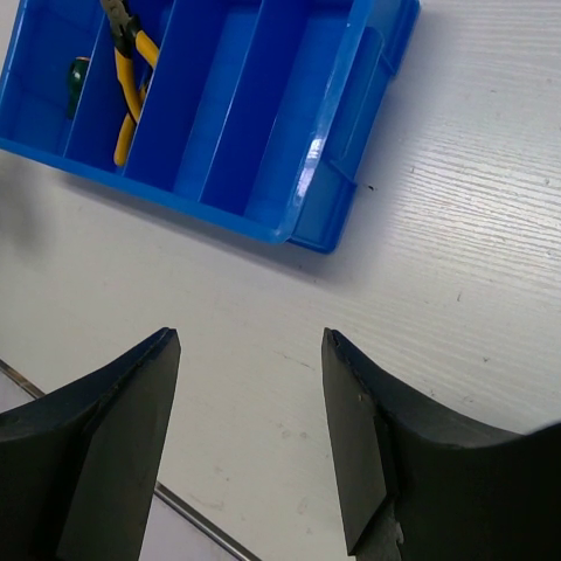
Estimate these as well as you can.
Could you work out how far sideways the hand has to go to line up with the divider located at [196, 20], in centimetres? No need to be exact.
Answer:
left 5
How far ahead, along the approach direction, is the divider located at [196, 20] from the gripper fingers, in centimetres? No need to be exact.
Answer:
32
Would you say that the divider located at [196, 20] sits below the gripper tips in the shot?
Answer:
no
